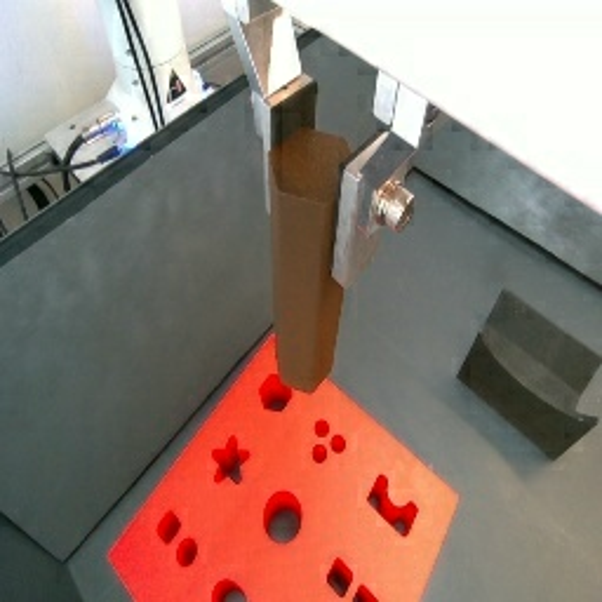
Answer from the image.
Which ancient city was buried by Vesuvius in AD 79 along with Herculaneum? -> Pompeii
The board at (236, 506) — depth in m? Return JSON. -> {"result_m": 0.344}
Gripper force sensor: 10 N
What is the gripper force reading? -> The gripper force reading is 10 N.
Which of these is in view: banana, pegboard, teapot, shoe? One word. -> Pegboard
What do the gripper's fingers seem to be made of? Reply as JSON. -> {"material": "metal"}
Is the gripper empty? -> No, it's holding something.
